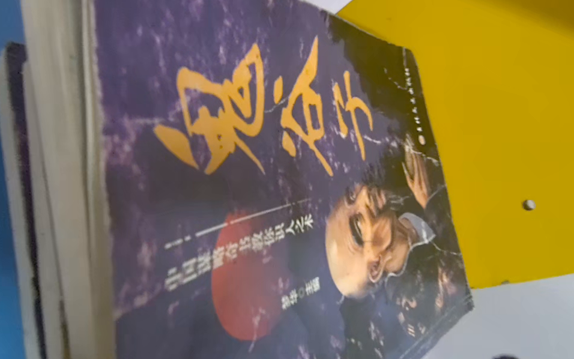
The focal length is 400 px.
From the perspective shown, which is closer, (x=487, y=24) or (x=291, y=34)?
(x=291, y=34)

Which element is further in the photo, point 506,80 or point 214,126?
point 506,80

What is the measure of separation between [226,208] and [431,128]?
0.582ft

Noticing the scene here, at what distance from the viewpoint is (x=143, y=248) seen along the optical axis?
9.1 cm

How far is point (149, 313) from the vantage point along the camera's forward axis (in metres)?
0.09

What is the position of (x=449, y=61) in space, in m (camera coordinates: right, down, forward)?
(0.098, -0.068, 0.245)

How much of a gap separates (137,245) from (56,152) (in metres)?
0.03

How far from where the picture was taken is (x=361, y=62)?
7.51 inches

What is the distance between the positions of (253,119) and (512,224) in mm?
171

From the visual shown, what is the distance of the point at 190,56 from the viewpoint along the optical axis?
0.355 ft

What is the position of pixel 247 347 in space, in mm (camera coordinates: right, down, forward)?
(-11, 42, 113)

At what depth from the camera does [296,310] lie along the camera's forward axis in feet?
0.43

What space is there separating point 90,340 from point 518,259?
8.53 inches

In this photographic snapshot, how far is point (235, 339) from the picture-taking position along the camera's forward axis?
0.11m

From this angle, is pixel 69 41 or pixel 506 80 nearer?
pixel 69 41

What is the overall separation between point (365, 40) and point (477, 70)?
0.08 meters

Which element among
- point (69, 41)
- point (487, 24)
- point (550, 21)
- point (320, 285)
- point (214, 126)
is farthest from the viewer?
point (487, 24)

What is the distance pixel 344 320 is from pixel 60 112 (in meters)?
0.11

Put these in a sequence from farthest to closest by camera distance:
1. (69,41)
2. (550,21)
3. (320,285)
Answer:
(550,21) > (320,285) > (69,41)

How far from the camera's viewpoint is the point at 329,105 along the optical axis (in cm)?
16.3

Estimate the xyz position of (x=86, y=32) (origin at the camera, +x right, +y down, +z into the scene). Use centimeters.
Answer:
(-4.4, -3.1, 8.7)

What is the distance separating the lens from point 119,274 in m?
0.09

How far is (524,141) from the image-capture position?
0.22 m
